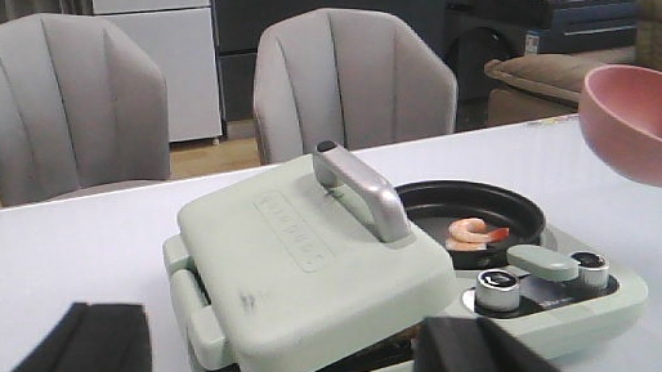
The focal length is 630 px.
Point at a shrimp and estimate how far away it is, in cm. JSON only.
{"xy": [466, 231], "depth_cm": 59.2}
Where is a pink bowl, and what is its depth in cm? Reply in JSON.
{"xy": [630, 104], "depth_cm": 54.8}
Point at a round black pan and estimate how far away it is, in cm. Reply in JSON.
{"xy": [434, 202], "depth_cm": 68.3}
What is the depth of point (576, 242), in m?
0.588
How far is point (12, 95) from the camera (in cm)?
159.2
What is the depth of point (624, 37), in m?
2.115
